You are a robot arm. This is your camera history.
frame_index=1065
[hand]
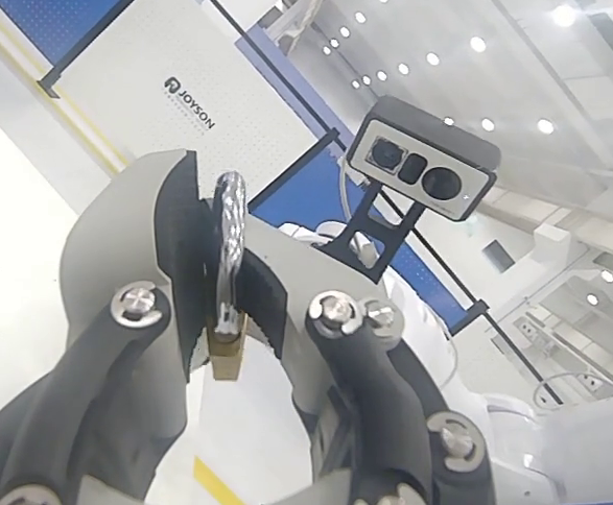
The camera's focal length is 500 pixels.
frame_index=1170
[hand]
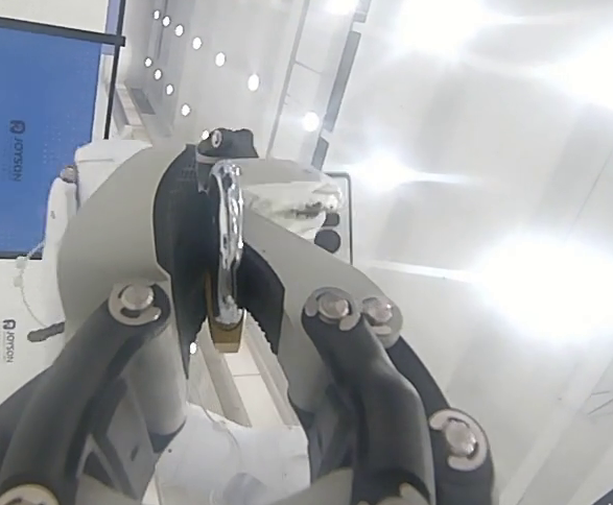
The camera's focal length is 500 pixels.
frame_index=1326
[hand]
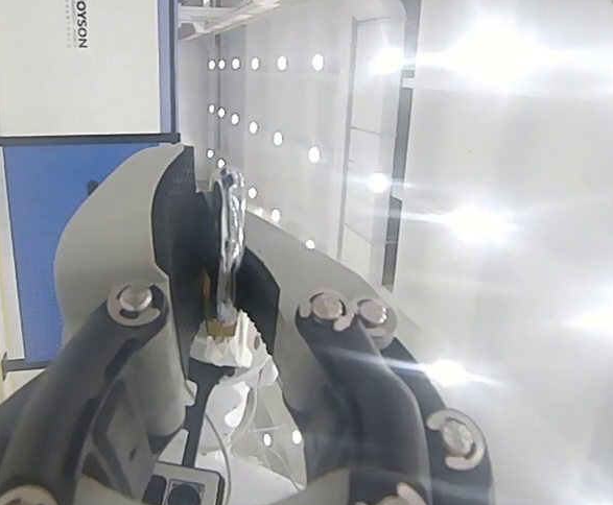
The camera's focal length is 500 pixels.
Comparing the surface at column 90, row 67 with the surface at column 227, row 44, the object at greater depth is the surface at column 227, row 44.
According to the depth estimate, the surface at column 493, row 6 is 3.75 m from the camera.
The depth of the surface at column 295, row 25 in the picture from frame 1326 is 6.68 m.
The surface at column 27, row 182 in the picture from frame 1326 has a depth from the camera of 2.90 m.
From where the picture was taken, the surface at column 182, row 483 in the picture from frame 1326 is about 0.25 m away.
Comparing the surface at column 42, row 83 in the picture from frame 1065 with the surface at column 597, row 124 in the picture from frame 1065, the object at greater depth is the surface at column 597, row 124 in the picture from frame 1065.
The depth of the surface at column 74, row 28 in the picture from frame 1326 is 2.65 m.
